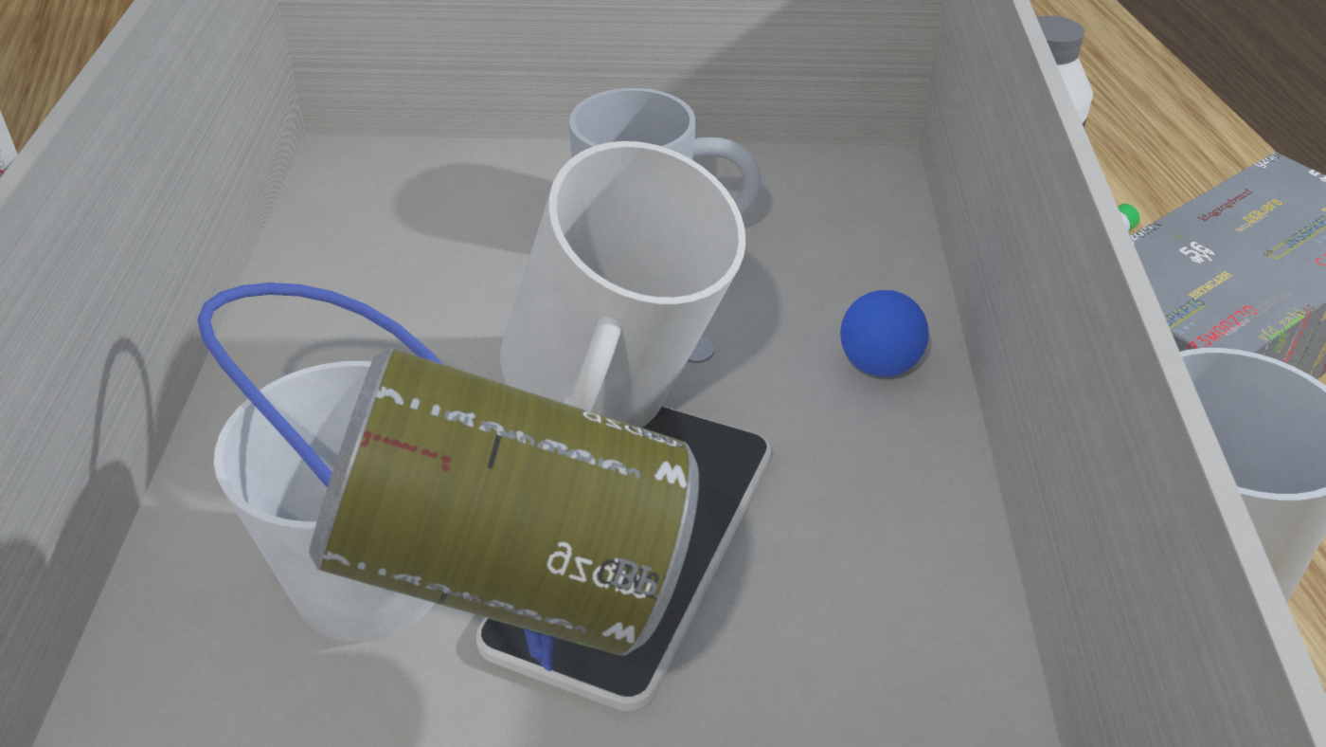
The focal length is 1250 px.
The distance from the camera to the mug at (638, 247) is 57.8 centimetres.
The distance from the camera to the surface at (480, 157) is 77.2 centimetres.
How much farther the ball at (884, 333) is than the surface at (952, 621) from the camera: 8.2 centimetres.
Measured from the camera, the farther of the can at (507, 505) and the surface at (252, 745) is the surface at (252, 745).
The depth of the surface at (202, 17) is 61.8 centimetres.
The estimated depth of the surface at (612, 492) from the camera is 38.5 centimetres.
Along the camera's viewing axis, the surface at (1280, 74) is 271.2 centimetres out.
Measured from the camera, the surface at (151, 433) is 56.9 centimetres away.
